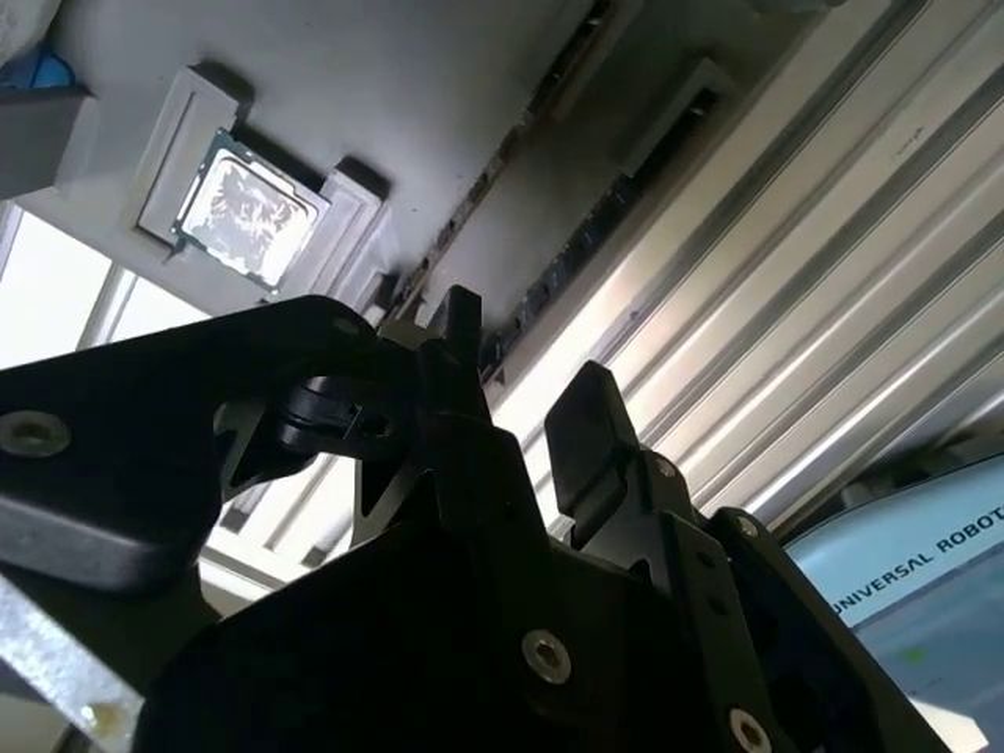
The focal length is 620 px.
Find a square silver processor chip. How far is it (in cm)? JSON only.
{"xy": [248, 215], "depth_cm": 18.8}
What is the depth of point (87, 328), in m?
0.23
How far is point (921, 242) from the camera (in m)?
0.21
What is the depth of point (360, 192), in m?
0.19
